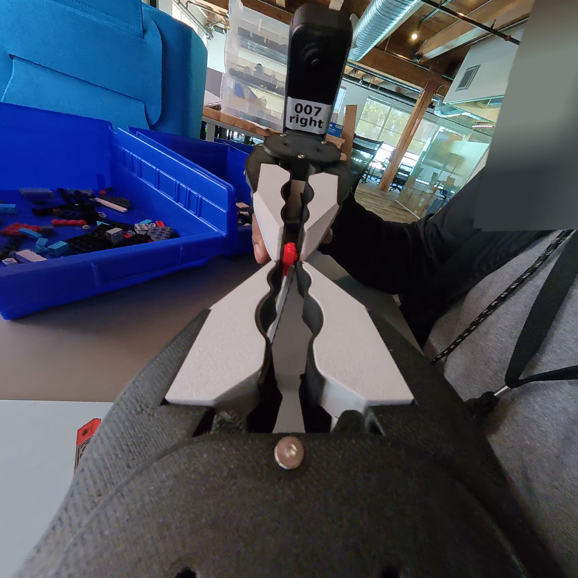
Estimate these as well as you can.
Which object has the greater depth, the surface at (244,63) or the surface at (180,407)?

The farther one is the surface at (244,63).

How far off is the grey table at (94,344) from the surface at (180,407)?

Best guess: 181 mm.

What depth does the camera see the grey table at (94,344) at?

About 192 mm.

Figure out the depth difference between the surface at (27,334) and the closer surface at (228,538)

143 mm, approximately.

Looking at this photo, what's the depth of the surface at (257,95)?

Maybe 1366 mm.

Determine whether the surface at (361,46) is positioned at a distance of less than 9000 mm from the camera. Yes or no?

Yes

